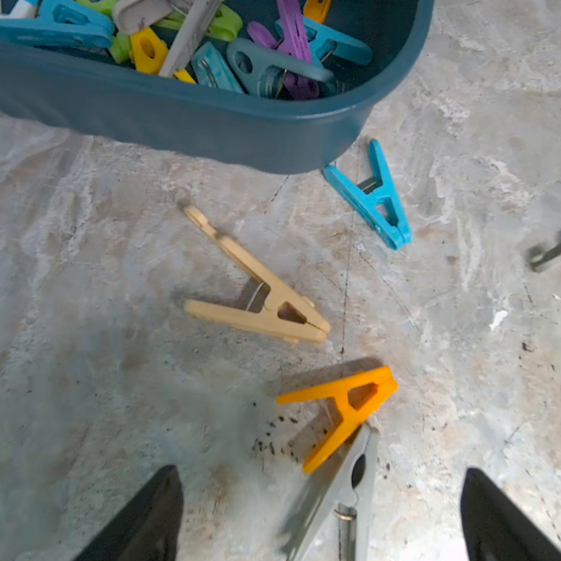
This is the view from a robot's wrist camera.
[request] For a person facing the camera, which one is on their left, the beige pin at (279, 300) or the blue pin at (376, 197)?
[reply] the blue pin
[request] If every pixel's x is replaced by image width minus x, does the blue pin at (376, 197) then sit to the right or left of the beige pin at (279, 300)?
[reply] left
